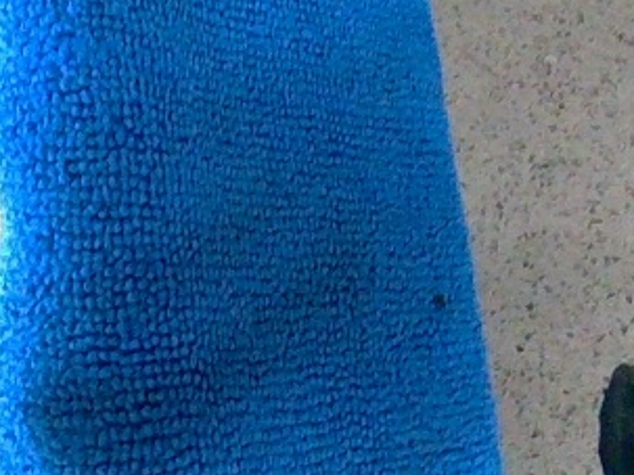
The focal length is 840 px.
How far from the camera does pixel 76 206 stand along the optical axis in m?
0.111

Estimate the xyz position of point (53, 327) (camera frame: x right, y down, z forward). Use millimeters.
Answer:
(-35, 12, 107)

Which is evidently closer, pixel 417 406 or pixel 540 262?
pixel 417 406

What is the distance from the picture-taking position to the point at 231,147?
0.131 m

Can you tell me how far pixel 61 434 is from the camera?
0.104m

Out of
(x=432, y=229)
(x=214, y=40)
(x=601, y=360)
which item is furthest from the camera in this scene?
(x=601, y=360)

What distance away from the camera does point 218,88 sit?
0.132 metres

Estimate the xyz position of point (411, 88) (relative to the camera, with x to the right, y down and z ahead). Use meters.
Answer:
(0.018, -0.029, 0.165)

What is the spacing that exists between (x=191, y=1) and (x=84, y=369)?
6.2cm

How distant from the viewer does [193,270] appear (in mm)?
120

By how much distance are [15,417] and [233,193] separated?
1.84 inches

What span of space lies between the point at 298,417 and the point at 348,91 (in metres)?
0.059

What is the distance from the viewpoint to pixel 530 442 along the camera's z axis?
27.7 cm

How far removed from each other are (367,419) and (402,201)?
4.0 centimetres

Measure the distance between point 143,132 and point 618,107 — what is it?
0.739 feet

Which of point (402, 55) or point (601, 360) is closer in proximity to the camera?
point (402, 55)

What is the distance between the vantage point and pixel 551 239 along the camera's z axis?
29.1 centimetres

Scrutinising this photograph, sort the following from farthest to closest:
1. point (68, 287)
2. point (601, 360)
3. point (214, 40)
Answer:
point (601, 360), point (214, 40), point (68, 287)

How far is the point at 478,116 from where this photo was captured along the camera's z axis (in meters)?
0.297

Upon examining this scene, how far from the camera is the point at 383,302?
14.6cm

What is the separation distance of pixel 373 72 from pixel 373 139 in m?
0.014

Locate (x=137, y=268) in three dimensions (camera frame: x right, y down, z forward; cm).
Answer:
(-2.5, 0.4, 11.3)

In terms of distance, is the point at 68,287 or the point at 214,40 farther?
the point at 214,40
